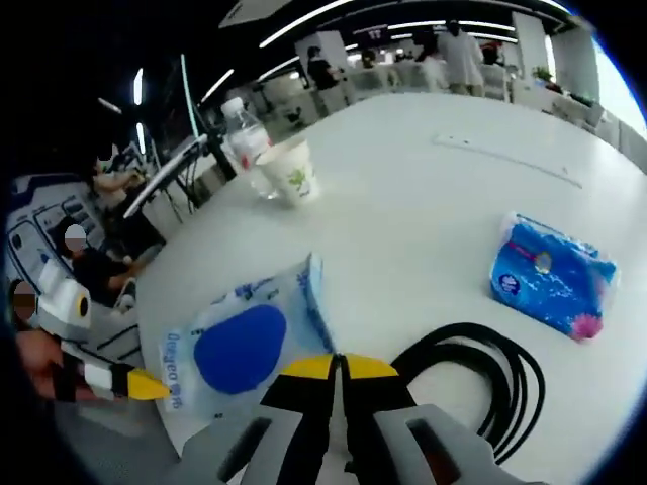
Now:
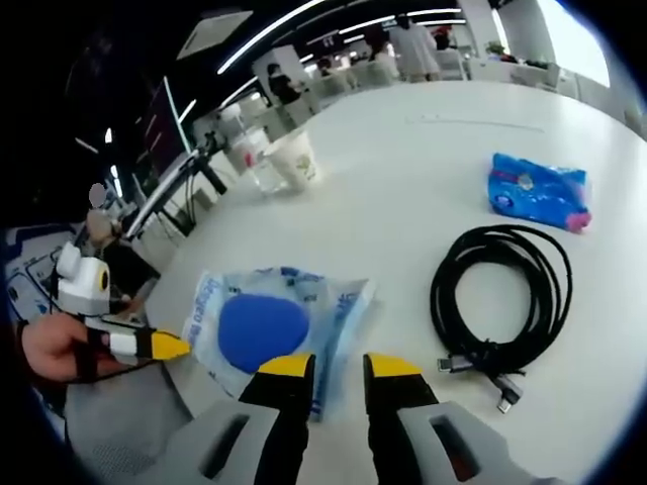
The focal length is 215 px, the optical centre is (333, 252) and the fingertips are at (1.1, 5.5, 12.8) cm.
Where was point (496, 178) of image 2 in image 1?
[510, 251]
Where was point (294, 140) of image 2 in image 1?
[291, 152]
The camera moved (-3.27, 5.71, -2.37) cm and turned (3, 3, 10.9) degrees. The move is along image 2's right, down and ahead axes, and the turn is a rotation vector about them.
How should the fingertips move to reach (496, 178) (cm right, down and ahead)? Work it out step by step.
Match in image 1: (510, 251)
Lens distortion: too large to triangulate
Depth by eye ≈ 16.6 cm
Right of the camera ≈ 17.1 cm
Down from the camera ≈ -7.8 cm
Offset = (right, down, depth) - fingertips = (17.1, -7.8, 16.6) - (1.1, 5.5, 12.8) = (16.0, -13.3, 3.8) cm
Would the fingertips close on that exact spot? no
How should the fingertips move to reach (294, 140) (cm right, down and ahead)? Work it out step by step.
Match in image 1: (291, 152)
Lens distortion: too large to triangulate
Depth by eye ≈ 25.6 cm
Right of the camera ≈ -5.1 cm
Down from the camera ≈ -15.0 cm
Offset = (right, down, depth) - fingertips = (-5.1, -15.0, 25.6) - (1.1, 5.5, 12.8) = (-6.2, -20.5, 12.8) cm
Would the fingertips close on that exact spot? no
